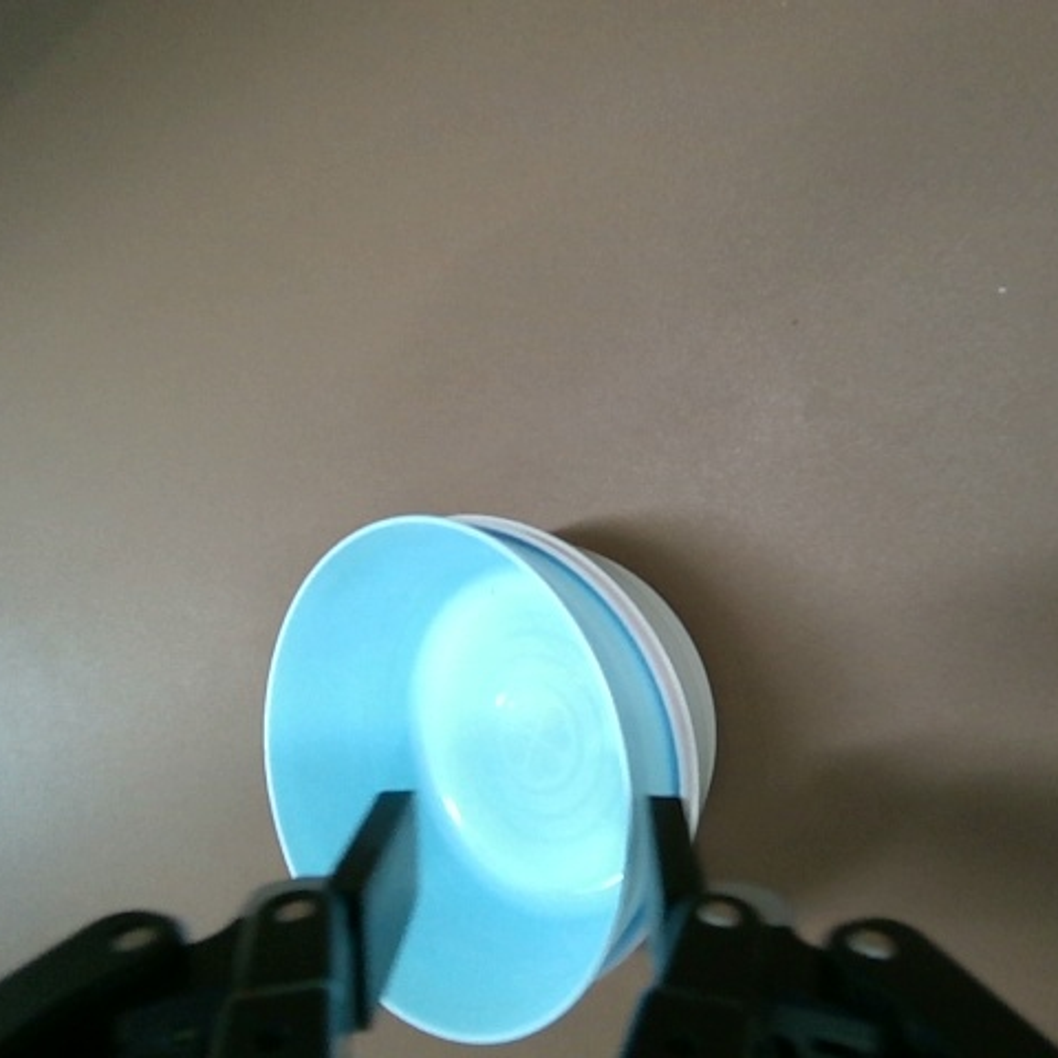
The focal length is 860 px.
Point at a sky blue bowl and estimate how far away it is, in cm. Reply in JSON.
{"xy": [448, 666], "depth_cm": 24.7}
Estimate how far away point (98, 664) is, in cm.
36.5
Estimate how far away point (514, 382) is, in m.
0.262
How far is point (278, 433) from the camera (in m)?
0.309
